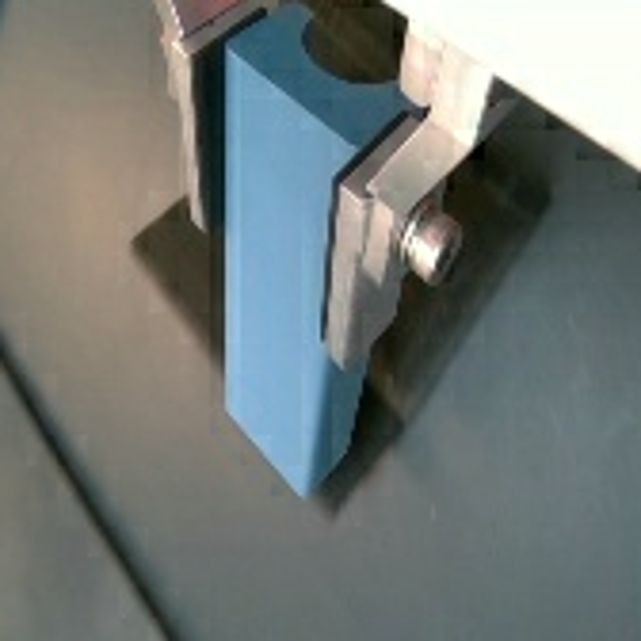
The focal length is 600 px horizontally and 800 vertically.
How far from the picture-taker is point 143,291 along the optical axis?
0.956 feet

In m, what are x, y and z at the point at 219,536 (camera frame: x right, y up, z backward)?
(-0.049, -0.078, -0.279)

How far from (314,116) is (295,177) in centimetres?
1.3

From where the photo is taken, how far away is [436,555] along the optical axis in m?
0.233

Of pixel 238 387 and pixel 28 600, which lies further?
pixel 28 600

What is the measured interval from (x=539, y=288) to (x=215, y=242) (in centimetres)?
12.6

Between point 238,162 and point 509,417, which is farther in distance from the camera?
point 509,417

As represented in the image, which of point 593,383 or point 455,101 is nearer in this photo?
point 455,101

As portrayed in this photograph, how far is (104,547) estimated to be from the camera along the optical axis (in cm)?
29.8

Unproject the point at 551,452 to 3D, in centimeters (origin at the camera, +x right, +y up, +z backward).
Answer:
(8.0, -3.5, -21.4)

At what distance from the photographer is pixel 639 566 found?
204mm

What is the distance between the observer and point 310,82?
12.6cm

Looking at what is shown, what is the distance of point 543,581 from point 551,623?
0.012 metres

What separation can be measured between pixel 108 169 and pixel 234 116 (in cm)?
18.6

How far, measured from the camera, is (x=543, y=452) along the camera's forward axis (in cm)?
21.5

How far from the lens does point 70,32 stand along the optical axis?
0.304 meters

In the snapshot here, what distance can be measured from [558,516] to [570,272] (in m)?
0.064

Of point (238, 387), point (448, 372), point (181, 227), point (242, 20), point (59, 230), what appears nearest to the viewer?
point (242, 20)

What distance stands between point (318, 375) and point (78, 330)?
0.666 ft

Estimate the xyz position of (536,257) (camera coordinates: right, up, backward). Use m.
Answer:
(0.073, 0.016, -0.214)

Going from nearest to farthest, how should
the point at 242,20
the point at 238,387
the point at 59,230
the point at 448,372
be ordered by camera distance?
the point at 242,20 → the point at 238,387 → the point at 448,372 → the point at 59,230

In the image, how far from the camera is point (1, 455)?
31.1cm

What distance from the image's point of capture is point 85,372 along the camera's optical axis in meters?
0.312
